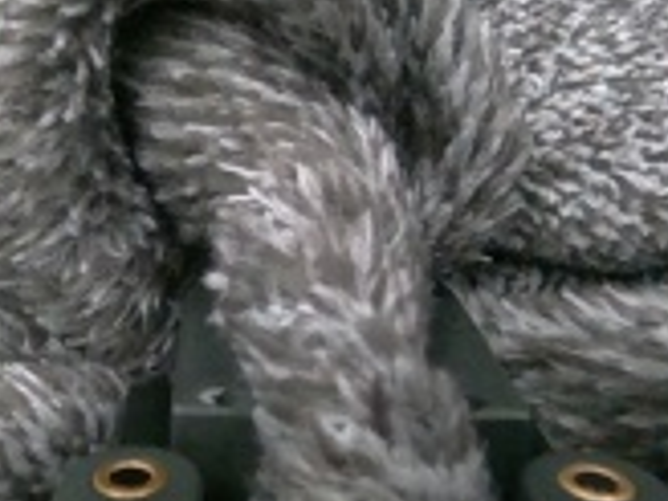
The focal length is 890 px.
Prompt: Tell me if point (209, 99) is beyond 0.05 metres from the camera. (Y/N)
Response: Y

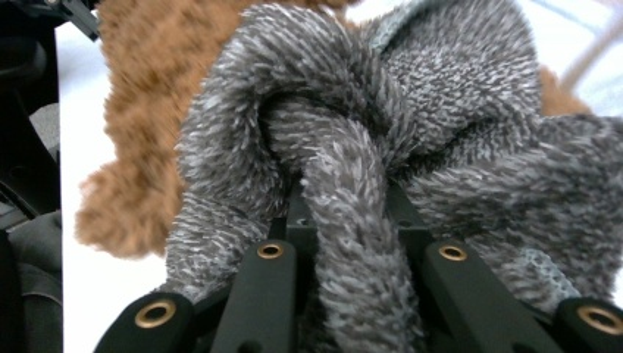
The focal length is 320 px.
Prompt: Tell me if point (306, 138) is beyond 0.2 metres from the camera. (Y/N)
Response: N

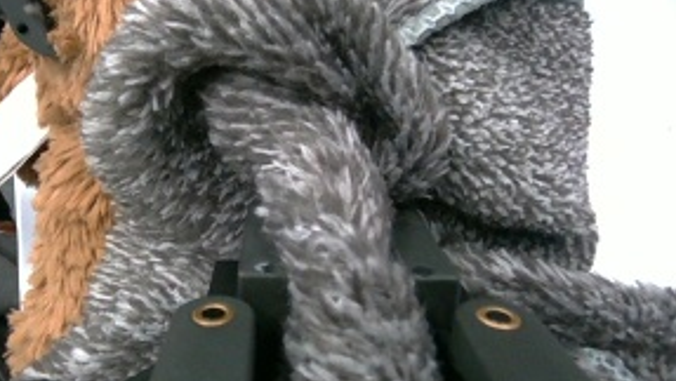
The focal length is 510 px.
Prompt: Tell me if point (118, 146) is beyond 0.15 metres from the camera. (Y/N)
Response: N

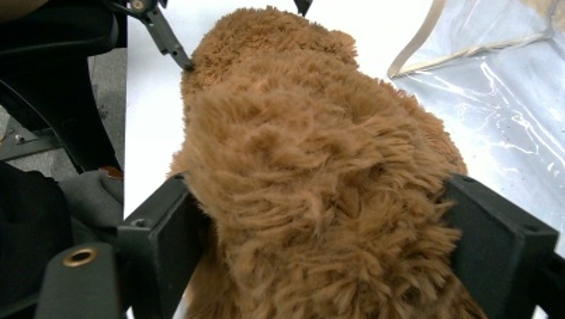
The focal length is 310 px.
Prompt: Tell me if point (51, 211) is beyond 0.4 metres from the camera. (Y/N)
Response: N

